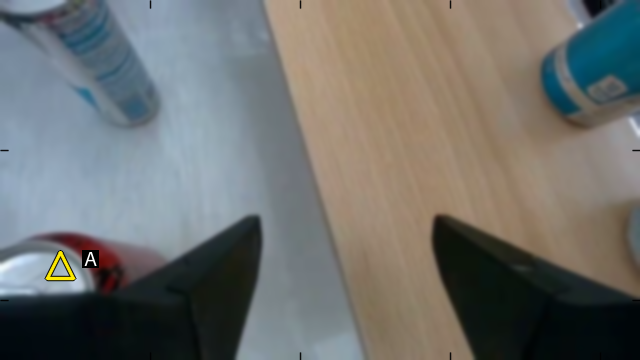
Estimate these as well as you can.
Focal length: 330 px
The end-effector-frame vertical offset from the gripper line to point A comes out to 3.2 cm down.
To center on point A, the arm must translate left.
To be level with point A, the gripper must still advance 2.7 cm.
